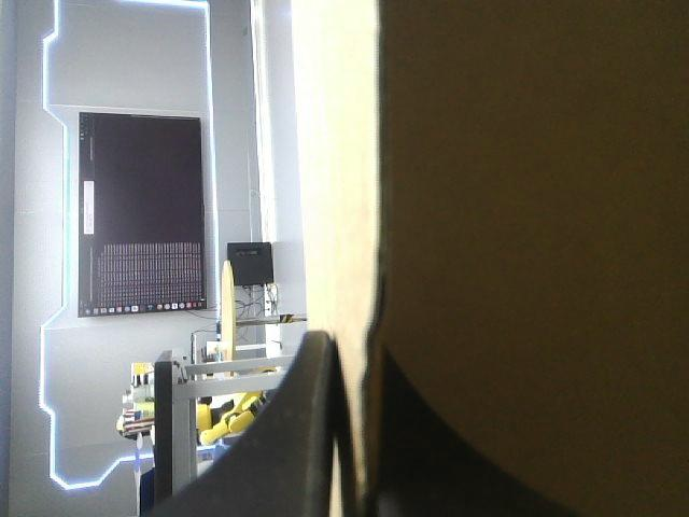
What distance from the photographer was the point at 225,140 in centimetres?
385.6

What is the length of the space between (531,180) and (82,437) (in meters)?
4.019

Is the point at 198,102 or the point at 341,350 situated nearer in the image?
the point at 341,350

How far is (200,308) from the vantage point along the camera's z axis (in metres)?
3.720

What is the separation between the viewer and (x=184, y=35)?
12.573 ft

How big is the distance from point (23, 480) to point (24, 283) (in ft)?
4.037

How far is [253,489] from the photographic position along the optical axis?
0.207 feet

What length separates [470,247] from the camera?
0.299 ft

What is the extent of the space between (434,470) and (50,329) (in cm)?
391.9

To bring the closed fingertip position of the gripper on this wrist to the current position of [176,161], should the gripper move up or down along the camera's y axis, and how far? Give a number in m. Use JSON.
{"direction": "up", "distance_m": 0.527}

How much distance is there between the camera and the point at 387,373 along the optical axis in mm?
93

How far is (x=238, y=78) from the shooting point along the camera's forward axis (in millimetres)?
3914

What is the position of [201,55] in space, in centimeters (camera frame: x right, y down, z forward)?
(-99.6, -127.4, 386.0)

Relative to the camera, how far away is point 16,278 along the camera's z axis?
341.4 cm

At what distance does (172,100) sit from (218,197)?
0.748 m

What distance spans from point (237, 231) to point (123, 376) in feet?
4.020

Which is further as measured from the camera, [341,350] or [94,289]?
[94,289]

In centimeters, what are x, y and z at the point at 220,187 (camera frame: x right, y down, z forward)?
(-86.0, -31.7, 382.1)

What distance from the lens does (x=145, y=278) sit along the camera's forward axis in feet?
11.844

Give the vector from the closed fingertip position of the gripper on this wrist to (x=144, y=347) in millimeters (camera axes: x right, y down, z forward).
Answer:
(-1318, 748, 3493)

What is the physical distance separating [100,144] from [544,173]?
389.7 centimetres

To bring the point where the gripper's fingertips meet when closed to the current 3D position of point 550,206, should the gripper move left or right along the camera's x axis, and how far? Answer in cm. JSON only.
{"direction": "right", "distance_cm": 3.4}

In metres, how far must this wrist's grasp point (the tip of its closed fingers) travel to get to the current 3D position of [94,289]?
3.771

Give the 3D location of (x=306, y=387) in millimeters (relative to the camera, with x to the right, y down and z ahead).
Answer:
(-6, 26, 91)

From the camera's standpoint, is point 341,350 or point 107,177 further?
point 107,177
